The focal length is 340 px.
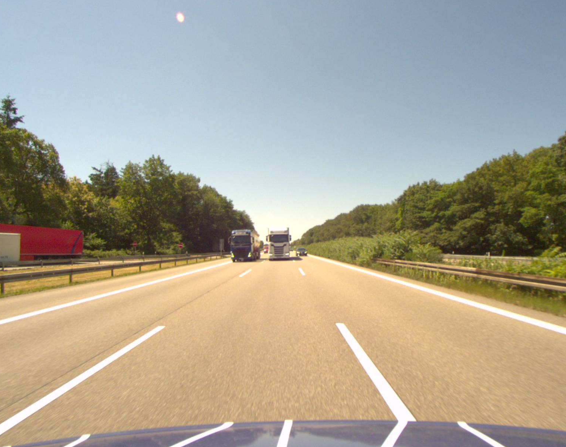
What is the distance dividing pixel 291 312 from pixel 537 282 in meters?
5.94

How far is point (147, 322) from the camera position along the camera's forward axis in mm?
7636

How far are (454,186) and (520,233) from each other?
67.1ft

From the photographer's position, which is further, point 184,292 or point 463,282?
point 184,292

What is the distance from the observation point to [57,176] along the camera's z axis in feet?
152

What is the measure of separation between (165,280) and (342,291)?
10565mm

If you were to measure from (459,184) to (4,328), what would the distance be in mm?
75305

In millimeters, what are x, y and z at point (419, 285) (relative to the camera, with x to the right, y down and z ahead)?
(5495, 2493, 13217)

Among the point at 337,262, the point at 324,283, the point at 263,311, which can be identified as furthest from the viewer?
the point at 337,262

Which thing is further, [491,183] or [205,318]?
[491,183]

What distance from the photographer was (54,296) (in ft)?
41.9

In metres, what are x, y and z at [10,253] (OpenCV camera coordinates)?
(-21.13, 2.48, 26.61)

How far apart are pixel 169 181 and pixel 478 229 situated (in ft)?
214

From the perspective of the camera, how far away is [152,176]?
73.9 metres

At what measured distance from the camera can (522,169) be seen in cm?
5939

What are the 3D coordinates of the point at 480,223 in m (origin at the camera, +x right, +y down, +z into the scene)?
(39.11, 0.22, 65.94)

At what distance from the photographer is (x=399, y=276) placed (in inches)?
642

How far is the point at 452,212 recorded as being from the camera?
237ft

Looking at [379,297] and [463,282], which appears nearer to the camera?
[379,297]

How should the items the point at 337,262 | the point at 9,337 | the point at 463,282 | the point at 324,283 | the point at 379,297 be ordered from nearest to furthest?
the point at 9,337 → the point at 379,297 → the point at 463,282 → the point at 324,283 → the point at 337,262

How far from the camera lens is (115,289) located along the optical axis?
14467mm

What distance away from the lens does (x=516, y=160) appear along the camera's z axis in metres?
61.0

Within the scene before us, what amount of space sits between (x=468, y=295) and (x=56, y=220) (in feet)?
176
